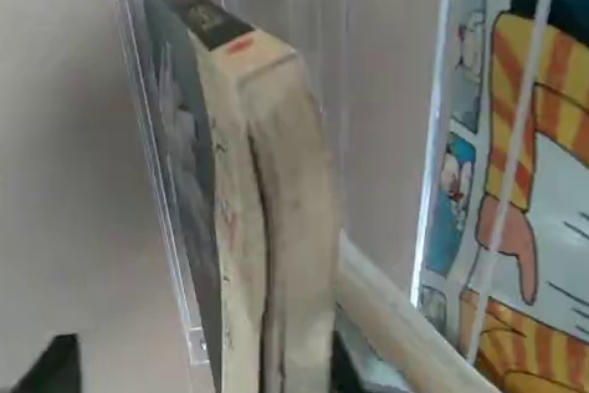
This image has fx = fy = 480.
Query: how far to the comic-cover book at (553, 326) from the fingertips
Report lengths in inches. Answer in JSON.
Result: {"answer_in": 3.9}
